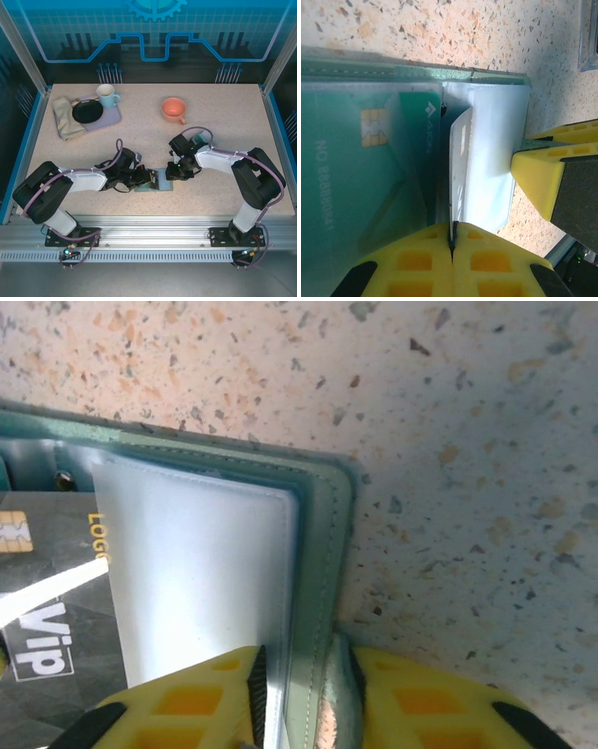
How much must you move, and which ways, to put your fingers on the dark card seen at <56, 609>? Tell me briefly.
It's 7.0 cm left, 0.6 cm up and 1.3 cm forward.
How much must you move, and which ways, to put your fingers on the open card holder seen at <322, 516>? Tell me briefly.
It's 0.3 cm right, 3.9 cm up and 0.4 cm forward.
